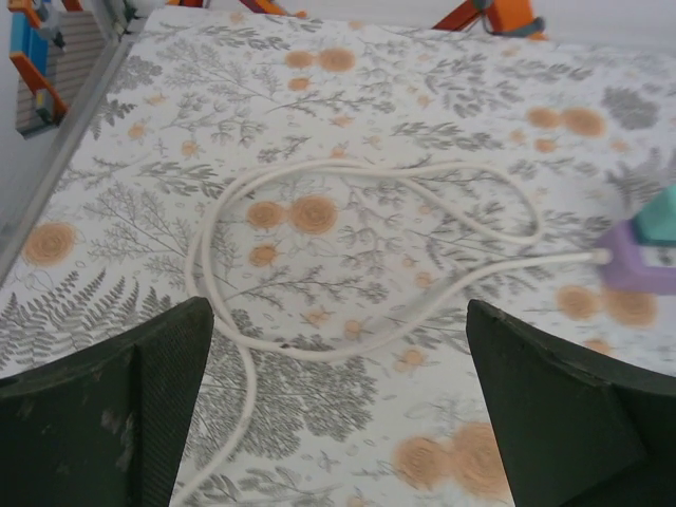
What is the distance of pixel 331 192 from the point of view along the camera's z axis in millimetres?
366

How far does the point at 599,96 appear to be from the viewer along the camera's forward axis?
0.43 meters

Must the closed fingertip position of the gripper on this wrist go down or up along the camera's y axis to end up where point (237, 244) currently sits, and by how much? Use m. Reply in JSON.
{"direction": "up", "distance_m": 0.027}

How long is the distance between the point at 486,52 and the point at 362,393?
1.310ft

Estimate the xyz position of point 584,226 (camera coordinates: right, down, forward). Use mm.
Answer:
(217, -24, 355)

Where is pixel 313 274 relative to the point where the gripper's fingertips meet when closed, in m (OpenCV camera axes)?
(-0.018, -0.003, 0.180)

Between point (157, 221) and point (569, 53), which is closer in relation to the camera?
point (157, 221)

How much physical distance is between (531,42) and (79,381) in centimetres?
55.3

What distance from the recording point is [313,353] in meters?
0.30

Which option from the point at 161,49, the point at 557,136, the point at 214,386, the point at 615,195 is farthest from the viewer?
the point at 161,49

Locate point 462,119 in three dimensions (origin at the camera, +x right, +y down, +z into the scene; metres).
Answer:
(0.128, -0.134, 0.412)

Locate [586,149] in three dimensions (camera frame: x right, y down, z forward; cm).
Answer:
(24.5, -10.2, 39.7)

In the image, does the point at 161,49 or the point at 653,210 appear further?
the point at 161,49

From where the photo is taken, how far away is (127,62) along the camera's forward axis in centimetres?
44.3

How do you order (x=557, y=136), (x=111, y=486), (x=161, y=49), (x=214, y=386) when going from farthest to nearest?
1. (x=161, y=49)
2. (x=557, y=136)
3. (x=214, y=386)
4. (x=111, y=486)

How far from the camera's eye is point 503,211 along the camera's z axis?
0.36 meters

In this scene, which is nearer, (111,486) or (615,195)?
(111,486)

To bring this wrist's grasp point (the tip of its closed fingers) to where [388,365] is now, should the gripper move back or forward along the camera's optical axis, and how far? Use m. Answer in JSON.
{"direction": "forward", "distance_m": 0.146}

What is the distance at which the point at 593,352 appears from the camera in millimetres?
94

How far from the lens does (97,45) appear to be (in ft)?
1.62

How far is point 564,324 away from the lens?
31.3cm

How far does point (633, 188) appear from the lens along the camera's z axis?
0.38m

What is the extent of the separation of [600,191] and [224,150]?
0.35 meters

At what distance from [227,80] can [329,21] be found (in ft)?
0.48

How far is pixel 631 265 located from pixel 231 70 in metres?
0.41

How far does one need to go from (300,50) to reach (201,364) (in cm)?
41.4

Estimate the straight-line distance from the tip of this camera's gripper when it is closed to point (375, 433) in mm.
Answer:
163
